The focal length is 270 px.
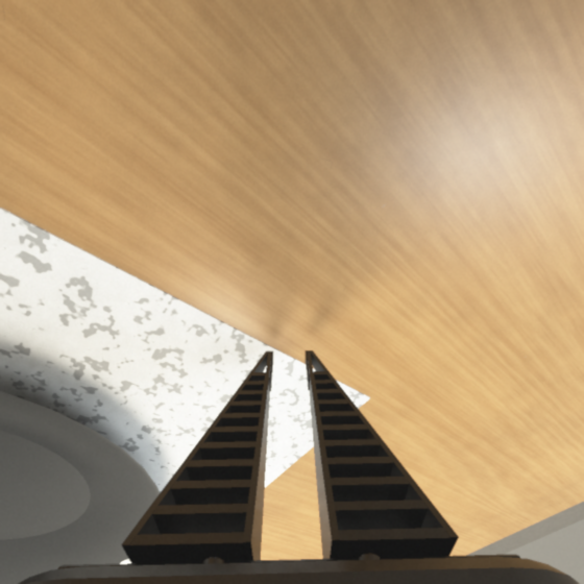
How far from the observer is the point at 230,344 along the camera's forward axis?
15.5cm

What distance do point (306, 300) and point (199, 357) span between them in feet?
0.23

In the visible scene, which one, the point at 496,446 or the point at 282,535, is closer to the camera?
the point at 496,446

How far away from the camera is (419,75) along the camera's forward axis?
0.10 meters

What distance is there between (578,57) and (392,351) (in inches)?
6.06

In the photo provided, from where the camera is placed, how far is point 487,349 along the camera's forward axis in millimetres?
180

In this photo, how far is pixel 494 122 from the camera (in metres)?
0.11

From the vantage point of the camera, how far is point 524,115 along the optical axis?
0.11 m

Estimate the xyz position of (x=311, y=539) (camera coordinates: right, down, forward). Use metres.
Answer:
(0.021, 0.273, 0.297)

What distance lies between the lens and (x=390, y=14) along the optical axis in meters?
0.09

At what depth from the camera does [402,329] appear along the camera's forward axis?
164 millimetres

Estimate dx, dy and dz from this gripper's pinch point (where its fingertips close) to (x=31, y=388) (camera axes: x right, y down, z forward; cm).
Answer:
(-14.9, 2.0, 0.4)

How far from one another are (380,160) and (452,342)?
0.12 metres

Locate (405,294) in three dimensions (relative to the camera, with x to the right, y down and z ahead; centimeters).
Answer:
(6.4, 0.1, 15.2)

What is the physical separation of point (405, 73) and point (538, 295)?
148mm

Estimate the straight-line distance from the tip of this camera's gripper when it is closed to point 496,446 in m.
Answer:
0.23

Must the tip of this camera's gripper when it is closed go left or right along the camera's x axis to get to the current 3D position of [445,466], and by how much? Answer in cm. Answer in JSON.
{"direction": "right", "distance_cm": 14.4}

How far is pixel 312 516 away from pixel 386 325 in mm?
236

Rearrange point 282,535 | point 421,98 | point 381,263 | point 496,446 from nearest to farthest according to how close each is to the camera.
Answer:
point 421,98 < point 381,263 < point 496,446 < point 282,535

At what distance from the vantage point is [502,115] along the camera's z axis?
0.370 ft

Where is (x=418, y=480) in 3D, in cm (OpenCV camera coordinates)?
(12.1, 17.9, 25.7)

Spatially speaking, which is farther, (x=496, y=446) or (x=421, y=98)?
(x=496, y=446)

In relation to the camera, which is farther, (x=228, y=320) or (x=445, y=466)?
(x=445, y=466)

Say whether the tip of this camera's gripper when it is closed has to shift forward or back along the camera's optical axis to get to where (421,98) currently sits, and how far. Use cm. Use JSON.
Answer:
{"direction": "back", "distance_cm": 4.5}

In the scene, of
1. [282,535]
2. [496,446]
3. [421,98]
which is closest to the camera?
[421,98]

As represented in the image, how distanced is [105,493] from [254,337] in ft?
0.58

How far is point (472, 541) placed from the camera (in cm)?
35.0
